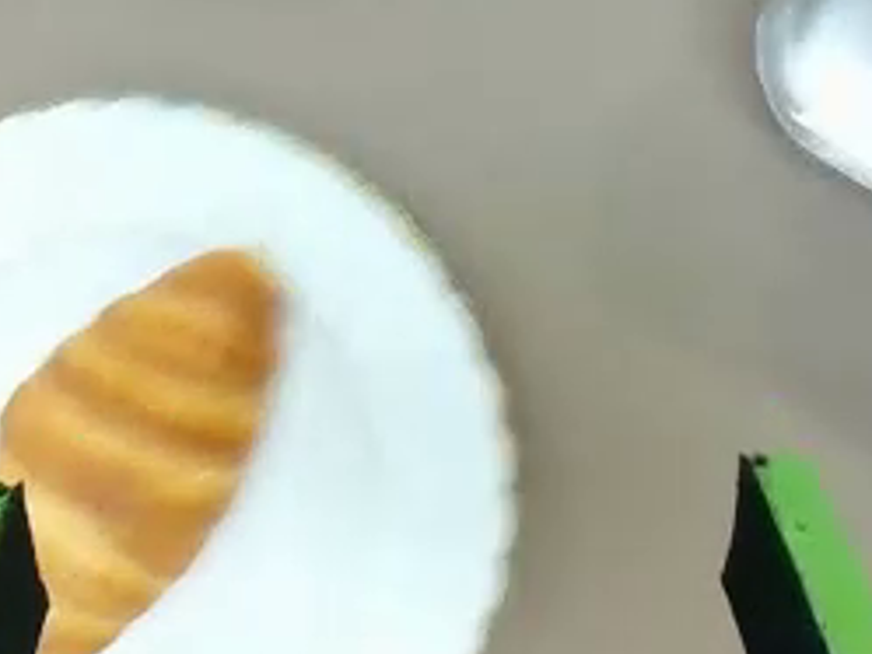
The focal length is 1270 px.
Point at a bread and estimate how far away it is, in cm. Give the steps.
Location: (131, 431)
Endpoints: (45, 365), (208, 528)
Span in the image = sqrt((208 - 45)**2 + (528 - 365)**2) = 231 px
Actual span ~ 6.4 cm
Depth = focal length * actual span / span in the image = 1270 * 6.4 / 231 = 35.2 cm
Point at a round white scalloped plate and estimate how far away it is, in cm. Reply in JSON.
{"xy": [327, 617], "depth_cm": 35.2}
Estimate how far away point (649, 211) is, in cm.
34.6
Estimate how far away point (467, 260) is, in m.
0.355
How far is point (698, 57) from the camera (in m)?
0.345
